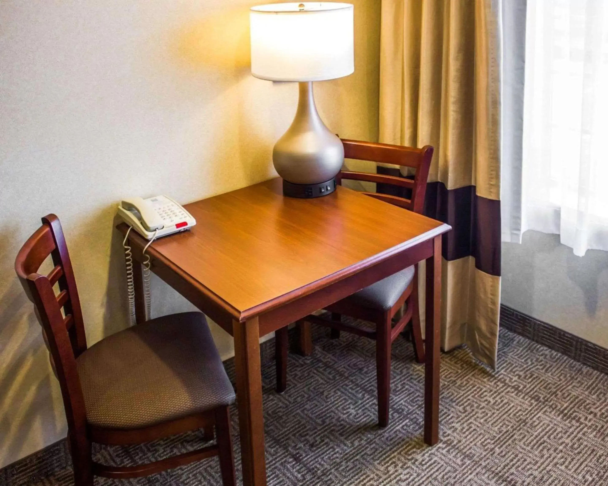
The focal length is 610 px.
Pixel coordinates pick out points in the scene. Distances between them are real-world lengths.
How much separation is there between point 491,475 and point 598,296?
79cm

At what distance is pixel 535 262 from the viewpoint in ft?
7.66

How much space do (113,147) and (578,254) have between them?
157 centimetres

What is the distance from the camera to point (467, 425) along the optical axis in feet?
6.73

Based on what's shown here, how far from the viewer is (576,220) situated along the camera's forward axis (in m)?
2.07

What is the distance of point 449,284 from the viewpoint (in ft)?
7.65

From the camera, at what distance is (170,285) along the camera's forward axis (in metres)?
1.68

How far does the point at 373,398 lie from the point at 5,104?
5.00ft

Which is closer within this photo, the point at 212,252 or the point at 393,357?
the point at 212,252

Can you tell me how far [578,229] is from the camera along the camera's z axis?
2045mm

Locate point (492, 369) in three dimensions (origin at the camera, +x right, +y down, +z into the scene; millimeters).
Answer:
(719, 484, 2318)

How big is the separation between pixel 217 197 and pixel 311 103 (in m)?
0.45

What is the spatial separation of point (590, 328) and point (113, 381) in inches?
67.1

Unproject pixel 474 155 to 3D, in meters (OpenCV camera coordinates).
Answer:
(0.60, -0.30, 2.13)

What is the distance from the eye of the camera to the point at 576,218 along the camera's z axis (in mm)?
2074

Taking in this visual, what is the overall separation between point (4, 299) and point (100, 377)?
17.0 inches

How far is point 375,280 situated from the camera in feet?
5.49

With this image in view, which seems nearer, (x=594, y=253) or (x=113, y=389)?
(x=113, y=389)

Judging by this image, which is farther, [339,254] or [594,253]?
[594,253]

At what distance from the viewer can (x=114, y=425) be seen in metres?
1.47

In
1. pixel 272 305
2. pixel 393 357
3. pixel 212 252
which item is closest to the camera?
pixel 272 305

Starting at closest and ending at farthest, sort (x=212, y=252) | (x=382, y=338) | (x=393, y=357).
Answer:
(x=212, y=252) < (x=382, y=338) < (x=393, y=357)

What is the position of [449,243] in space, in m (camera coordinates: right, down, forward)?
(0.54, 0.00, 2.28)
